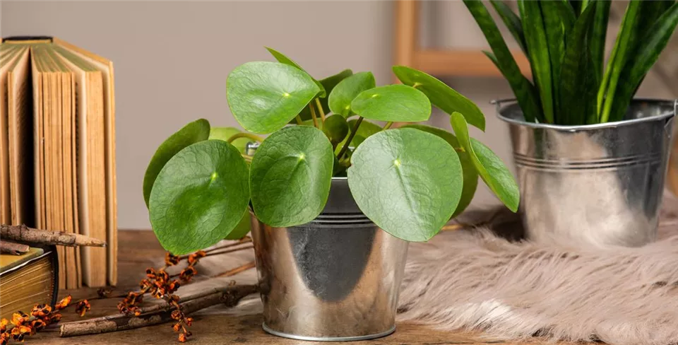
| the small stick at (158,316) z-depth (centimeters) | 89.0 |
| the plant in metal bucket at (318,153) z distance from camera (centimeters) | 79.1 |
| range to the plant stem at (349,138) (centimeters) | 82.9 |
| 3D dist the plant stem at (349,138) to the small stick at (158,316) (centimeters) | 22.1 |
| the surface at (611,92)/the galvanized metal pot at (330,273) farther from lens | surface at (611,92) |
